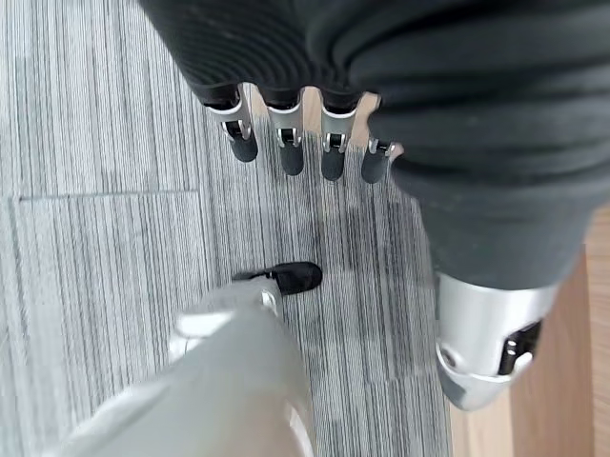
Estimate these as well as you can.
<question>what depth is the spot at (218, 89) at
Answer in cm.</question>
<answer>9.7</answer>
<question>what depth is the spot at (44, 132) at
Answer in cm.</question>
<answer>48.3</answer>
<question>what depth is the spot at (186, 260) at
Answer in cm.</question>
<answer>52.2</answer>
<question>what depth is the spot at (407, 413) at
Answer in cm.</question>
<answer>58.9</answer>
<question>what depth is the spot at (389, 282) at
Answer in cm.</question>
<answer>58.5</answer>
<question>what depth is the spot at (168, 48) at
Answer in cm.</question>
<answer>7.1</answer>
